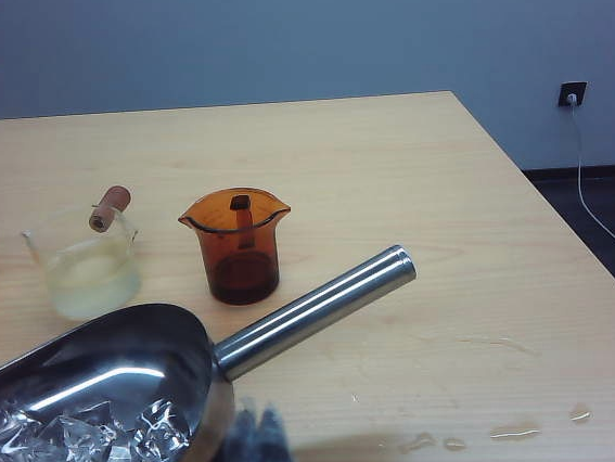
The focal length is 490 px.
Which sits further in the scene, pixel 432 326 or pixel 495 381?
pixel 432 326

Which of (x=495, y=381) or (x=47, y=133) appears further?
(x=47, y=133)

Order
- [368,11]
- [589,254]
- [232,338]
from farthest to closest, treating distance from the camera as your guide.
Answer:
[368,11] → [589,254] → [232,338]

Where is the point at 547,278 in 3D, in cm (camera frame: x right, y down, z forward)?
(16.5, 3.2, 34.2)

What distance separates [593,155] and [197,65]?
1531 mm

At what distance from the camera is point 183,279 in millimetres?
362

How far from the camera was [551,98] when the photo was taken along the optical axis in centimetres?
180.4

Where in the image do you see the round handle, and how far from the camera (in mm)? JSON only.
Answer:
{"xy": [316, 310], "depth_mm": 227}

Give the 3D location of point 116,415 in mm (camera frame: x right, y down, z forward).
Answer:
(-92, 89, 239)

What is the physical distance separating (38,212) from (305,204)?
9.80 inches

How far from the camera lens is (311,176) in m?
0.492

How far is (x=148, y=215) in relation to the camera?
444 millimetres

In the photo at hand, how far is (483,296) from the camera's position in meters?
0.329

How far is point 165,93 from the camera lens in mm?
1656

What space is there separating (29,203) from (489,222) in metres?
0.421

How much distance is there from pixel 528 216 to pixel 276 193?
221mm

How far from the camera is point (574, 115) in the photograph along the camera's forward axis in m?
1.845

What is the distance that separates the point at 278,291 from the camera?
345 millimetres
